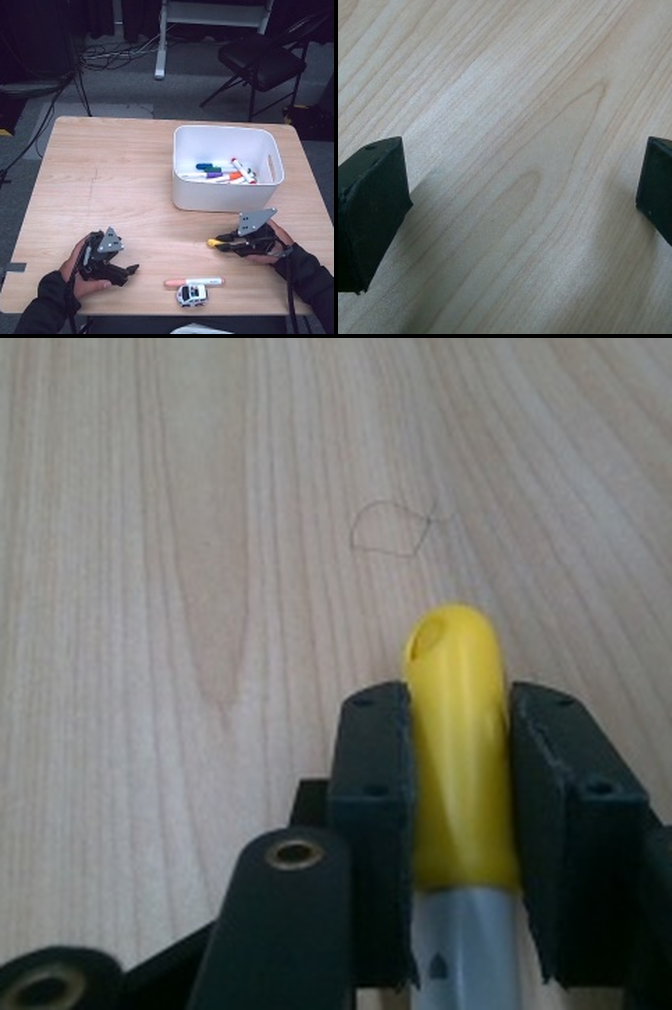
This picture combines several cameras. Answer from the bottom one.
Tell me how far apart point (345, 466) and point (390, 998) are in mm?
106

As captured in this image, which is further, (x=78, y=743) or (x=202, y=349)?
(x=202, y=349)

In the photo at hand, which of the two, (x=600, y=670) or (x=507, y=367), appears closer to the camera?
(x=600, y=670)

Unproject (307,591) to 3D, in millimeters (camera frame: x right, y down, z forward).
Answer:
(-5, -16, 132)

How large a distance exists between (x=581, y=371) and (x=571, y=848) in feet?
0.433

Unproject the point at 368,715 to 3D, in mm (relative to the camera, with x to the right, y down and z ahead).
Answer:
(4, 5, 89)

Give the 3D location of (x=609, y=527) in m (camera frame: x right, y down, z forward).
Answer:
(0.056, -0.030, 0.137)

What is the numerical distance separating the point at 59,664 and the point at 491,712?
0.256ft

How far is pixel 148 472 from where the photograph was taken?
14.8 centimetres

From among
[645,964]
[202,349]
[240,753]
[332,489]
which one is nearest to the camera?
[645,964]

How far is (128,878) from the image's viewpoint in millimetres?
107

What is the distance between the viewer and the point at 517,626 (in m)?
0.126

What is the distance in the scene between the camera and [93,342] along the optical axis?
17.0 cm

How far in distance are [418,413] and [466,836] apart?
0.346 ft

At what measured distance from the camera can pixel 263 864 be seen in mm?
67

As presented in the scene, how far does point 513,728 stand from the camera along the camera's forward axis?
0.289 ft

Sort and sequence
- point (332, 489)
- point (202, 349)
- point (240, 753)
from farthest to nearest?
point (202, 349) → point (332, 489) → point (240, 753)

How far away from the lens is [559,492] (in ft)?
0.464

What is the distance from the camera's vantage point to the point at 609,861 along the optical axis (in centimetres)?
6.9

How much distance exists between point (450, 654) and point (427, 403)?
84 millimetres

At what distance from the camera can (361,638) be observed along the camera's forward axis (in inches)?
4.97

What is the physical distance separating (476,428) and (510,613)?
0.049 meters

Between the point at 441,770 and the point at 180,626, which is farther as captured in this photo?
the point at 180,626
